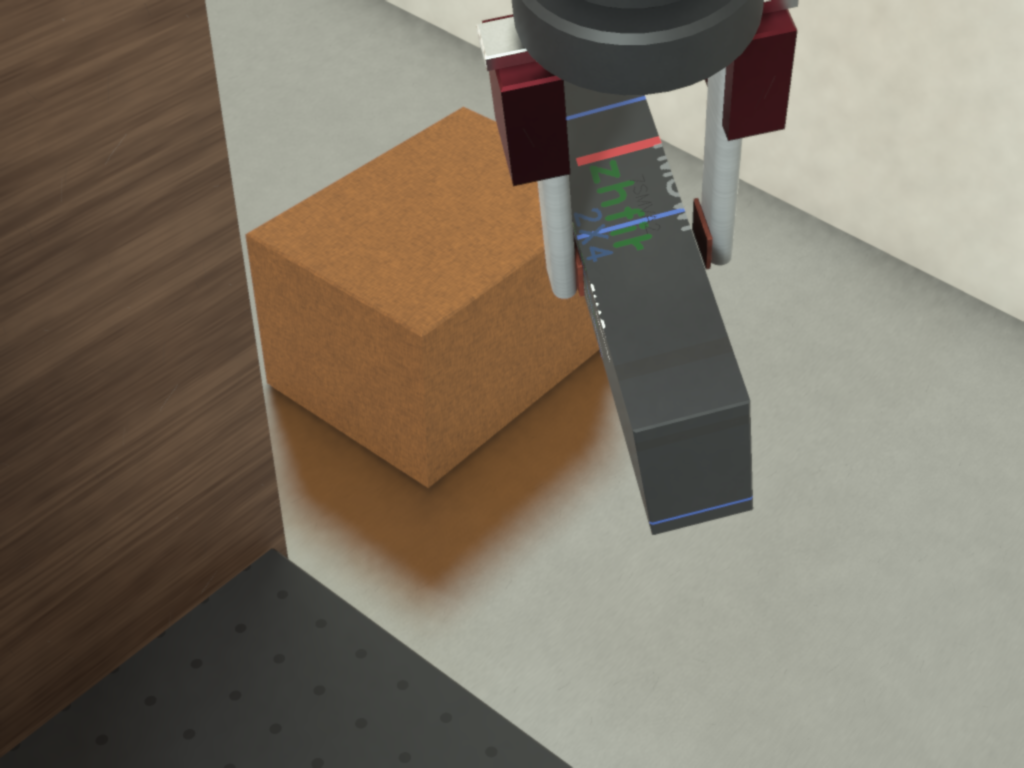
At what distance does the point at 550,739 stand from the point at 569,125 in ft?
4.797

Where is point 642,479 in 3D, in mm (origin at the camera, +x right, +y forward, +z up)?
(47, 486, -34)

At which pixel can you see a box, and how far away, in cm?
[656,317], 47.5 cm

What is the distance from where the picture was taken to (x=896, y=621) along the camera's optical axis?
6.637 feet

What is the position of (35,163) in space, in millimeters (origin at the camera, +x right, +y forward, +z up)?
(-210, 594, 97)

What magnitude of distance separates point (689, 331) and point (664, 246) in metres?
0.038

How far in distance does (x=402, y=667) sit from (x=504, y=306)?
1.361 meters

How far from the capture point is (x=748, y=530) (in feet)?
7.064

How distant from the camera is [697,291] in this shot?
478 millimetres

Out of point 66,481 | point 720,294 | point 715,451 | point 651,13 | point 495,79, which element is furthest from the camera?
point 720,294

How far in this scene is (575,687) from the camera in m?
1.927

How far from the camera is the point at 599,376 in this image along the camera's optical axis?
7.940ft

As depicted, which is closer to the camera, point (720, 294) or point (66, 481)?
point (66, 481)

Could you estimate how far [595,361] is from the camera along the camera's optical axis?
8.038ft

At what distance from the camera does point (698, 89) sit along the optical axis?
9.377 ft

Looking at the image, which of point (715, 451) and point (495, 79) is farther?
point (715, 451)

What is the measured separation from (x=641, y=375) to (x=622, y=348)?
13 millimetres

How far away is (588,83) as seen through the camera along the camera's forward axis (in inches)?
15.43
